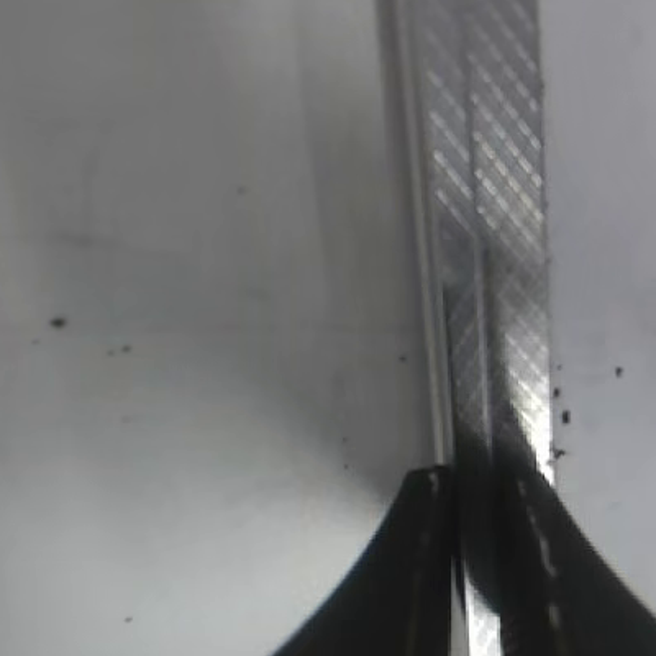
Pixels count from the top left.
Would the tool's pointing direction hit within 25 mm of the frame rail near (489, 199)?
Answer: No.
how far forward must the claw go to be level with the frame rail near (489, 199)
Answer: 0.007 m.
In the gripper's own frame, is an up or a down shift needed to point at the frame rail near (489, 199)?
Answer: Up.
